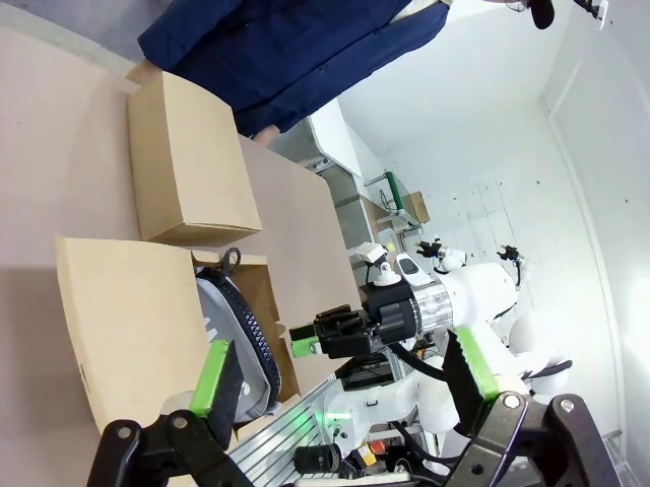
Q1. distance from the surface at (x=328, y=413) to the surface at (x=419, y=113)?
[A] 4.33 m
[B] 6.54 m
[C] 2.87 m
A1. C

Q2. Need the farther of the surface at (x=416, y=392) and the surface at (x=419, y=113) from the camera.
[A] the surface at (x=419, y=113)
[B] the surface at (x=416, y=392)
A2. A

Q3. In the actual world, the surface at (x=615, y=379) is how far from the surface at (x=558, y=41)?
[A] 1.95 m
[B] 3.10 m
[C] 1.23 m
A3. B

